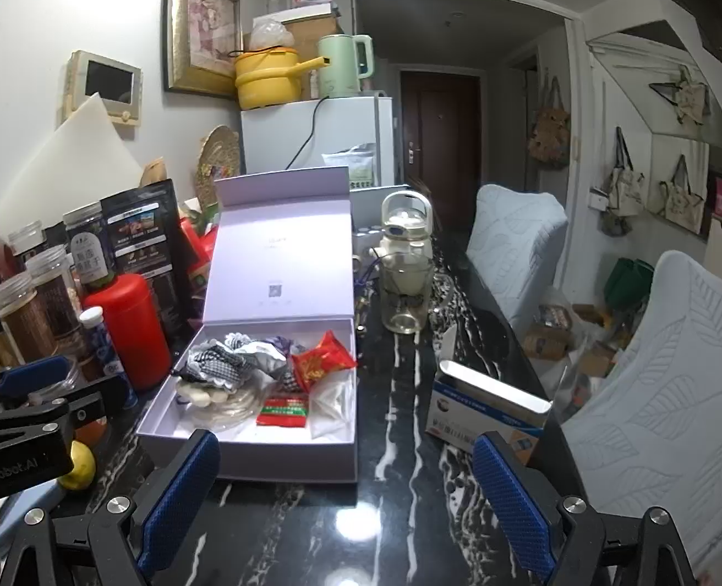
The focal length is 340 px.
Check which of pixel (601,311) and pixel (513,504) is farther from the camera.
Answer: Pixel (601,311).
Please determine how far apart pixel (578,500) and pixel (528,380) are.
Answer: 39 centimetres.
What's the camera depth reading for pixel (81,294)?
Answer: 34 centimetres.
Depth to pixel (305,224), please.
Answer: 53 centimetres.
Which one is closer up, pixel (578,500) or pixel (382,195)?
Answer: Pixel (578,500).
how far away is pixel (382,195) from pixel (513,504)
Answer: 73 centimetres.
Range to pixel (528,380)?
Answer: 41 centimetres.
